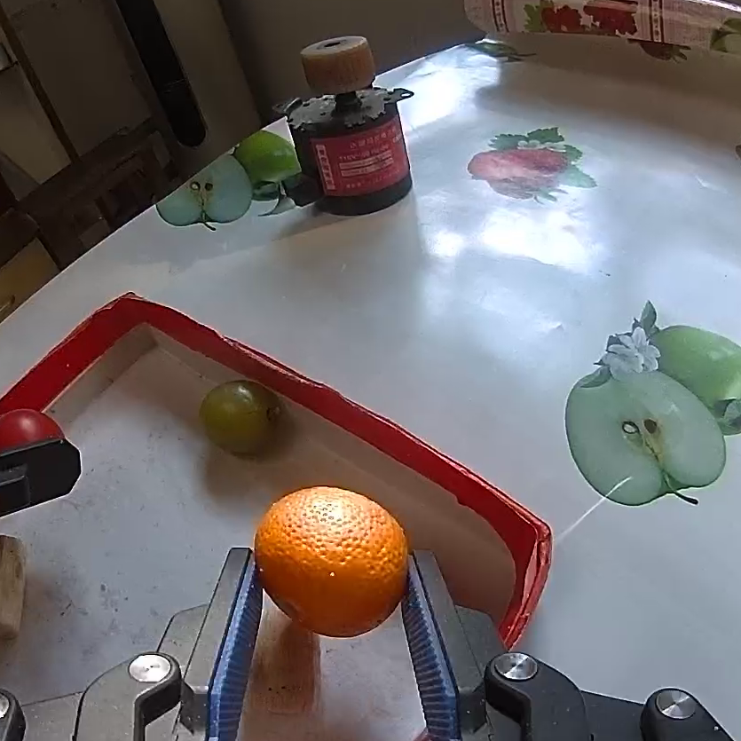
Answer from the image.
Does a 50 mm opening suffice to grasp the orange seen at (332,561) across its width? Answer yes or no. Yes.
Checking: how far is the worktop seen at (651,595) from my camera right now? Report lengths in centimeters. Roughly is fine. Looks like 13 cm.
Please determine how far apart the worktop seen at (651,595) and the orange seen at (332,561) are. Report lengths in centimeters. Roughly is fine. About 10 cm.
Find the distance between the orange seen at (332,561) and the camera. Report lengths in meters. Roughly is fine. I'd say 0.10 m.
